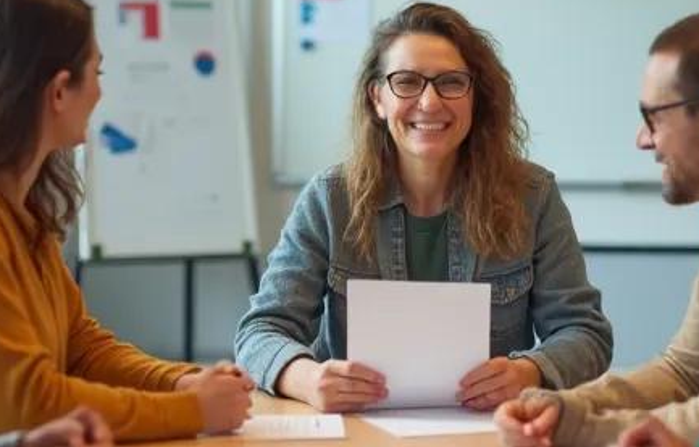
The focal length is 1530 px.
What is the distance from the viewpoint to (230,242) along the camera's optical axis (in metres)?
4.80

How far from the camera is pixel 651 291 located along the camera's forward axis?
483 cm

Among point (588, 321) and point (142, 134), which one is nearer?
point (588, 321)

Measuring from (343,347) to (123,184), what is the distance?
84.6 inches

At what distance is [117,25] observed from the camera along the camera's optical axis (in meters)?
4.74

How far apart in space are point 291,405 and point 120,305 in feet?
9.04

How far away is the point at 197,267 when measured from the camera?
16.6 feet

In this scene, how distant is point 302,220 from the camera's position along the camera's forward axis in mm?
2704

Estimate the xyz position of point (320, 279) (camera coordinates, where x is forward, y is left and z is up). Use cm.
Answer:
(269, 5, -10)

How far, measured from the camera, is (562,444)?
2.05 metres

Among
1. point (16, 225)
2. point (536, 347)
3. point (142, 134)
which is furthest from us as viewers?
point (142, 134)

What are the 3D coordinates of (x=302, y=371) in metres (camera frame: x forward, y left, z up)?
(2.43, 0.07, -0.23)

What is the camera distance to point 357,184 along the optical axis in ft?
8.87

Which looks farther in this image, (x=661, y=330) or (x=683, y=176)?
(x=661, y=330)

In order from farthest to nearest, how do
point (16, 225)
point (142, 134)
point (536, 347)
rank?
point (142, 134) → point (536, 347) → point (16, 225)

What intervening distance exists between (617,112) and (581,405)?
113 inches

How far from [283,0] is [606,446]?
3.09 meters

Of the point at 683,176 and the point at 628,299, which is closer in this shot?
the point at 683,176

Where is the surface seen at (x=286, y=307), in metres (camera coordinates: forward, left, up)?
(2.64, 0.11, -0.14)

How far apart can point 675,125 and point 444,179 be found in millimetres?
574

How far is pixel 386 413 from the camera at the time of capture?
2329 mm

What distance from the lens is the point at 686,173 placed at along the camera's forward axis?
2260 millimetres

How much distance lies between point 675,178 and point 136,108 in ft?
8.95
